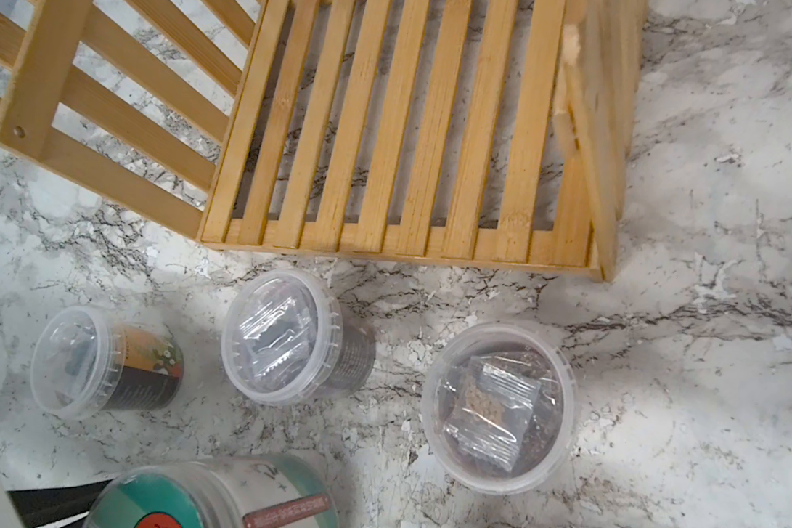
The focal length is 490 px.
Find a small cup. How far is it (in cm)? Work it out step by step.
Position in the image: (106, 364)
Opposite edges: (106, 314), (106, 409)
Size in pixels = 409 - 314 = 95 px
True size: about 5.7 cm
Distance = focal length * true size / size in pixels = 490 * 5.7 / 95 = 29.4 cm
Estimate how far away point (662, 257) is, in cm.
26.0
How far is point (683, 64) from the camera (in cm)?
27.8
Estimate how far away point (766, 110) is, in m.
0.26
